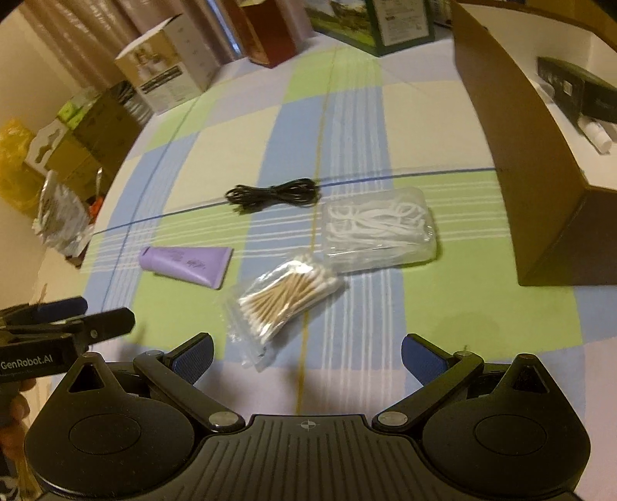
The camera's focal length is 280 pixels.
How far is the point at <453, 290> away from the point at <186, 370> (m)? 0.182
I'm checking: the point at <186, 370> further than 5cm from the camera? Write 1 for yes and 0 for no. 1
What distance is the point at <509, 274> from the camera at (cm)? 18.2
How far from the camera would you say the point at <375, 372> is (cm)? 18.6
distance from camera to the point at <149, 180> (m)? 0.403
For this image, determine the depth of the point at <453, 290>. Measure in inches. 7.6
